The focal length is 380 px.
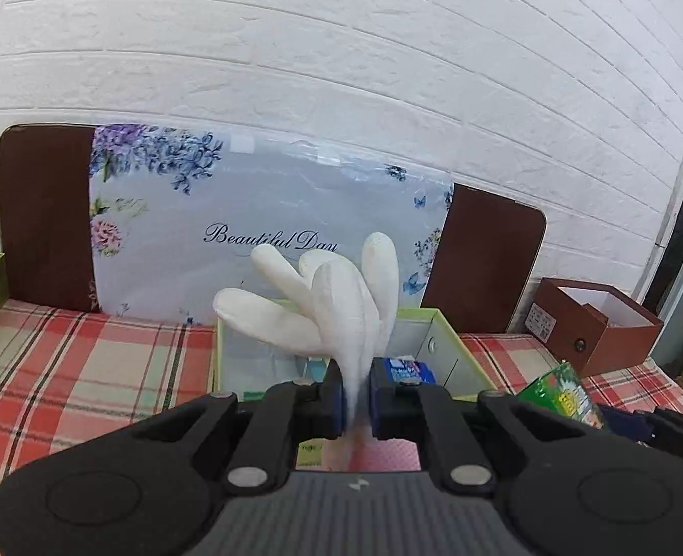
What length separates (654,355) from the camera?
0.939m

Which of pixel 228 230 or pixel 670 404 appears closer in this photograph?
pixel 228 230

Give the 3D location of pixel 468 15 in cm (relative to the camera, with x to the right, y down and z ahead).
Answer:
(17.2, -36.4, 41.0)

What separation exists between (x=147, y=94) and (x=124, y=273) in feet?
0.750

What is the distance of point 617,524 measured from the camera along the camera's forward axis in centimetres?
3.7

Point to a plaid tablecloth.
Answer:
(84, 362)

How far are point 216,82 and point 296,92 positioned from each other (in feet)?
0.323

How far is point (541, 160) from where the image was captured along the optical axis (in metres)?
0.545

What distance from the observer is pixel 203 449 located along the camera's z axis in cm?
6.7

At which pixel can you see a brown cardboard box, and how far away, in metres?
(598,322), 0.510 metres

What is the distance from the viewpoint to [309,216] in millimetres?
473

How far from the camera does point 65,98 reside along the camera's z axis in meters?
0.340

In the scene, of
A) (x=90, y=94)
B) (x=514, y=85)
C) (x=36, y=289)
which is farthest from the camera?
(x=514, y=85)

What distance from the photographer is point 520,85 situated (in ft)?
1.559

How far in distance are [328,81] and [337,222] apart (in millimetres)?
182

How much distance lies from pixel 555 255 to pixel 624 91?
1.223 feet

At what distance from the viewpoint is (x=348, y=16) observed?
386 millimetres

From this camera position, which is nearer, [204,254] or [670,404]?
[204,254]

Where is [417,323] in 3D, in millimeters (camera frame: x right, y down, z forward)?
(99, 59, 483)

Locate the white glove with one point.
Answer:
(333, 301)
